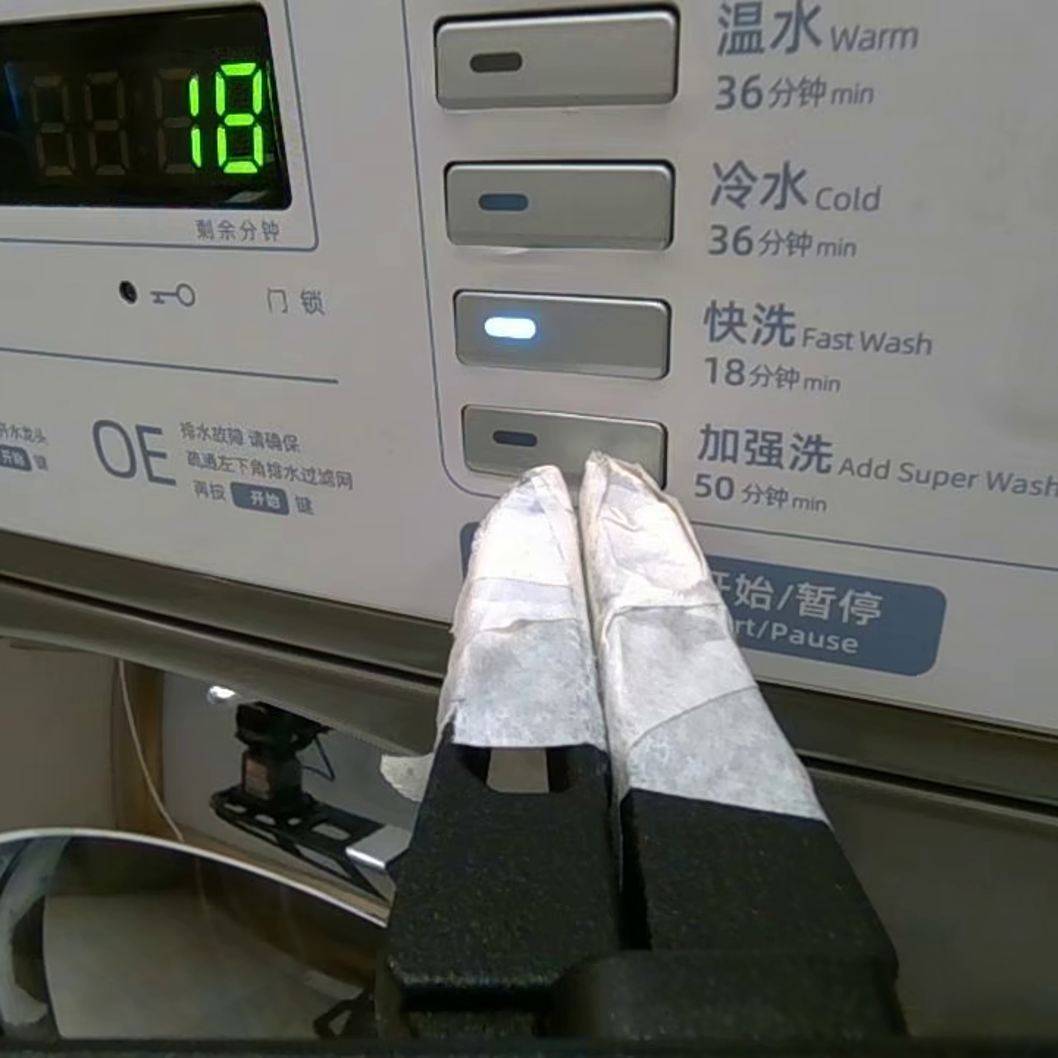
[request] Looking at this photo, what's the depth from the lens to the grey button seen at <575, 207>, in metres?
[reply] 0.119 metres or so.
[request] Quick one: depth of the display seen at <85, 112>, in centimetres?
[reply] The display seen at <85, 112> sits about 14.5 centimetres away.
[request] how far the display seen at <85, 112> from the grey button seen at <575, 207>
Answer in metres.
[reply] Around 0.081 metres, point to point.
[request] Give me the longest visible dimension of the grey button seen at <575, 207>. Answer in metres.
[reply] About 0.030 metres, I think.
